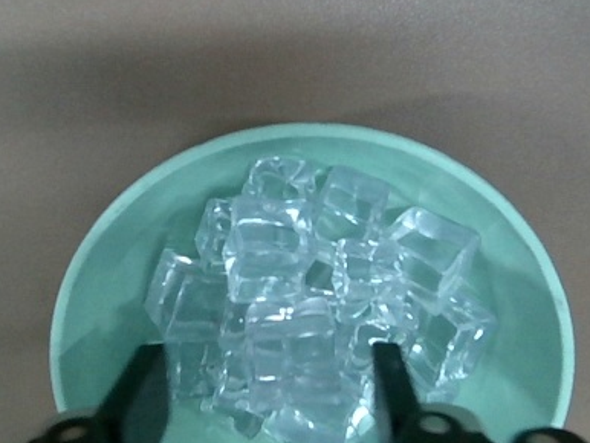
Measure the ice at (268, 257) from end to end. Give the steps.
Real size ≈ 3.1 cm
Edge pixels: (268, 199), (268, 298)
Size in the image = 298 − 199 = 99 px
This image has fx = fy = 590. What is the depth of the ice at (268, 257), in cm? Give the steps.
Distance from the camera = focal length × real size / size in the image = 590 × 3.1 / 99 = 18.5 cm
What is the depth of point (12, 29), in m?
0.18
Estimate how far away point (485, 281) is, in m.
0.17
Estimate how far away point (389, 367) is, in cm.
14.1
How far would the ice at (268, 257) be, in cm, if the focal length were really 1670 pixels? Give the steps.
Distance from the camera = focal length × real size / size in the image = 1670 × 3.1 / 99 = 52.3 cm
